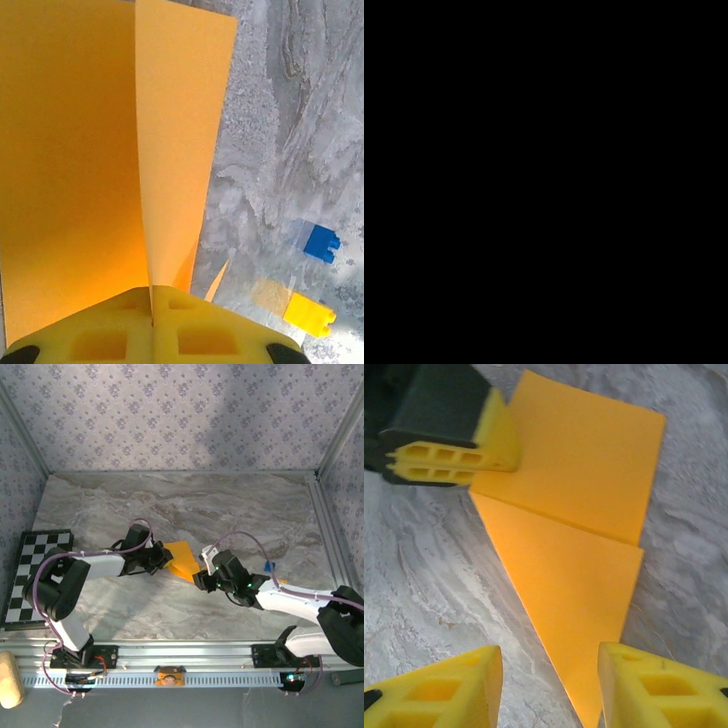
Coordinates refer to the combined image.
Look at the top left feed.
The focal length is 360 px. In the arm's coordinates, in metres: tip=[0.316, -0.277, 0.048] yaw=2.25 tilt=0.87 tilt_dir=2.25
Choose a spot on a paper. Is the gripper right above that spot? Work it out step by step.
Paper: pixel (66, 152)
Spot straight below the gripper: (77, 260)
Offset right in the image ≈ 0.000 m
Offset up in the image ≈ 0.036 m
Image right, in the arm's axes = (cos(yaw), sin(yaw)) = (cos(2.25), sin(2.25)) = (-0.628, 0.778)
Image up, in the arm's axes = (-sin(yaw), cos(yaw)) = (-0.778, -0.628)
Move = offset right × image right + offset up × image up = 0.000 × (-0.628, 0.778) + 0.036 × (-0.778, -0.628) = (-0.028, -0.023) m
New position = tip + move = (0.316, -0.277) + (-0.028, -0.023) = (0.288, -0.300) m
Length of the move = √((-0.028)² + (-0.023)²) = 0.036 m
Lined up (within 0.02 m)? 0.036 ≥ 0.02, so no
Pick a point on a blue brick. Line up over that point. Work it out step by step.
Blue brick: pixel (319, 243)
Spot straight below the gripper: (77, 260)
Offset right in the image ≈ 0.285 m
Offset up in the image ≈ -0.153 m (measured parallel to the ground, though from here the point appears above the landing spot)
Image right, in the arm's axes = (cos(yaw), sin(yaw)) = (cos(2.25), sin(2.25)) = (-0.628, 0.778)
Image up, in the arm's axes = (-sin(yaw), cos(yaw)) = (-0.778, -0.628)
Move = offset right × image right + offset up × image up = 0.285 × (-0.628, 0.778) + (-0.153) × (-0.778, -0.628) = (-0.060, 0.318) m
New position = tip + move = (0.316, -0.277) + (-0.060, 0.318) = (0.256, 0.041) m
Length of the move = √((-0.060)² + 0.318²) = 0.324 m
Lined up already (within 0.02 m)? 0.324 ≥ 0.02, so no
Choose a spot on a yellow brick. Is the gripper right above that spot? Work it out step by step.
Yellow brick: pixel (308, 312)
Spot straight below the gripper: (77, 260)
Offset right in the image ≈ 0.271 m
Offset up in the image ≈ -0.231 m
Image right, in the arm's axes = (cos(yaw), sin(yaw)) = (cos(2.25), sin(2.25)) = (-0.628, 0.778)
Image up, in the arm's axes = (-sin(yaw), cos(yaw)) = (-0.778, -0.628)
Move = offset right × image right + offset up × image up = 0.271 × (-0.628, 0.778) + (-0.231) × (-0.778, -0.628) = (0.010, 0.356) m
New position = tip + move = (0.316, -0.277) + (0.010, 0.356) = (0.326, 0.079) m
Length of the move = √(0.010² + 0.356²) = 0.356 m
Lined up (within 0.02 m)? 0.356 ≥ 0.02, so no
